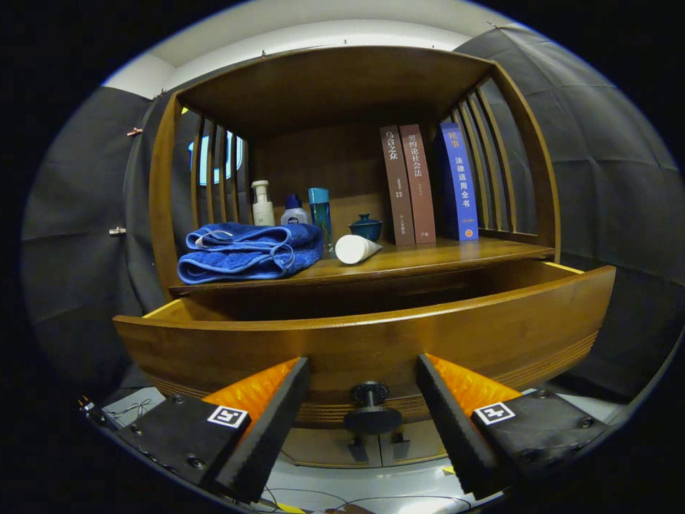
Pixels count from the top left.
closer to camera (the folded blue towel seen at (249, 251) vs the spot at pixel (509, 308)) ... The spot at pixel (509, 308).
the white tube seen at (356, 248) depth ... 0.27 meters.
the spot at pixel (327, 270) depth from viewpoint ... 0.27 meters.
